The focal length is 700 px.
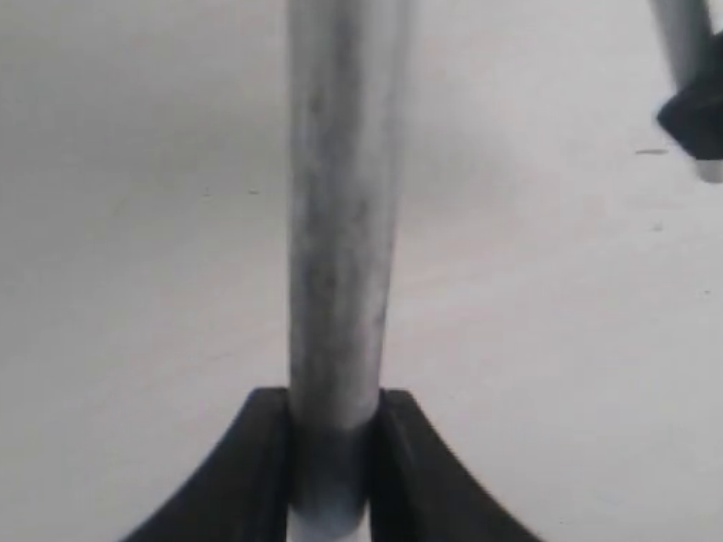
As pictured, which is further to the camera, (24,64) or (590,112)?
(590,112)

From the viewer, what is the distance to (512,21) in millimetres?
269

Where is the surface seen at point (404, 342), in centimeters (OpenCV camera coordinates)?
(1.7, 2.9, 28.5)

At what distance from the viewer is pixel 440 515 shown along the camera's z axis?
0.08 meters

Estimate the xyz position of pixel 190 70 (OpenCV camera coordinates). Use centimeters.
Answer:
(-6.1, -7.2, 24.7)

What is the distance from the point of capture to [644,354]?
310 millimetres

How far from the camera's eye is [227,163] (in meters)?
0.26

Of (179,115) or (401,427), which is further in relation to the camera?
(179,115)

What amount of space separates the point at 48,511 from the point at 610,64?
27.9 centimetres

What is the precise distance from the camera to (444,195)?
276 millimetres

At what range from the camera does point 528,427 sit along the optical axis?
305 millimetres

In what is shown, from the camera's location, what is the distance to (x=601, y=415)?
312mm

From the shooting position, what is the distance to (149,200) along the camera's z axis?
253 millimetres

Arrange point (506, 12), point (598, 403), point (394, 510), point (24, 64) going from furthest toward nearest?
point (598, 403) → point (506, 12) → point (24, 64) → point (394, 510)

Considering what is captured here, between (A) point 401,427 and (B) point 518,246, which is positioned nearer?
(A) point 401,427

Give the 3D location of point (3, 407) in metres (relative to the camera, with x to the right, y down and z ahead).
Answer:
(-0.132, 0.051, 0.256)

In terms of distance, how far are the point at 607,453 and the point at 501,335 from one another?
7.6cm

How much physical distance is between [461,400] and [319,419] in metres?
0.18

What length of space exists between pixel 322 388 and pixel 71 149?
16.9 cm

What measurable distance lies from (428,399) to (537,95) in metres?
0.13

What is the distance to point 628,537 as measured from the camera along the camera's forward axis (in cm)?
32.8

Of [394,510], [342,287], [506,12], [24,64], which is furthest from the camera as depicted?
[506,12]
